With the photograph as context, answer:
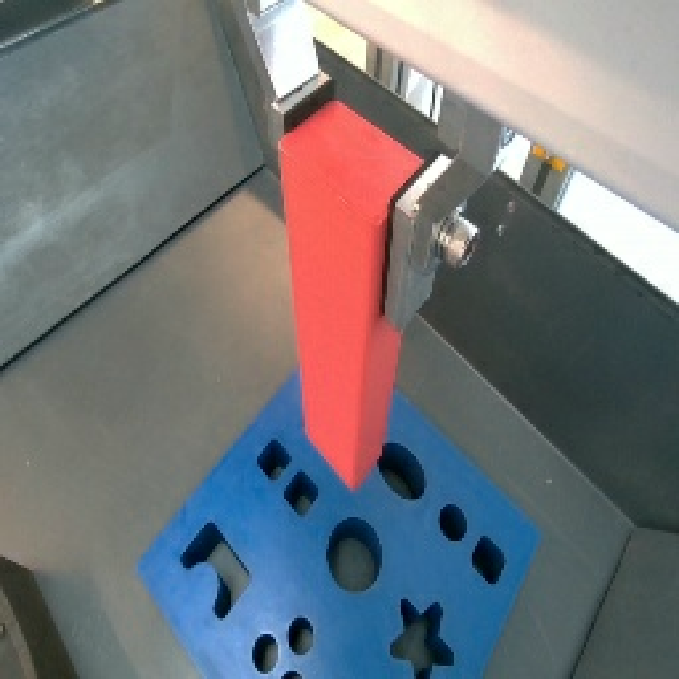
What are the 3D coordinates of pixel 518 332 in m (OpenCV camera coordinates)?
(0.181, -0.005, 0.400)

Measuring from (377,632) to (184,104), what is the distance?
19.65 inches

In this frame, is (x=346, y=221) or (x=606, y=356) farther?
(x=606, y=356)

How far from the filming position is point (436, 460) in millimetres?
353

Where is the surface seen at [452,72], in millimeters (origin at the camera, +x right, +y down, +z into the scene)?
(23, -39, 79)

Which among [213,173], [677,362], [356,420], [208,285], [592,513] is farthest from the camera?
[213,173]

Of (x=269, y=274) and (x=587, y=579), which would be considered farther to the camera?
(x=269, y=274)

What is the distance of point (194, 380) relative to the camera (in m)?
0.436

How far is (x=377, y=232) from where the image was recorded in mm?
115

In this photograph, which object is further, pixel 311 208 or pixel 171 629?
pixel 171 629

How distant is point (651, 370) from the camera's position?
0.326 m

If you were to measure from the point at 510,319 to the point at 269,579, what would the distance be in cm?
28.3

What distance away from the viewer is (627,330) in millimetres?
328

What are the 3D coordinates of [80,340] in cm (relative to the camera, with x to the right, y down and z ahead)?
(-27.8, 0.1, 45.5)

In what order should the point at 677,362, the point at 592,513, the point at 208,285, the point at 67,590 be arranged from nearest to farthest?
the point at 677,362 < the point at 67,590 < the point at 592,513 < the point at 208,285

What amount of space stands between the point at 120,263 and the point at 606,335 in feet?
1.668

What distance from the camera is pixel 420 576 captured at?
0.313 meters

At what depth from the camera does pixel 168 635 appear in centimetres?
33.6

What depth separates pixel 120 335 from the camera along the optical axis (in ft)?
1.503

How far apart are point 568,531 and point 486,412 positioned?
10.8 centimetres

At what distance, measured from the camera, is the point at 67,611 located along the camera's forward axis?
1.118 feet

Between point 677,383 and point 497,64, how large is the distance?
34.5cm

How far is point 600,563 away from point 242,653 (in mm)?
314
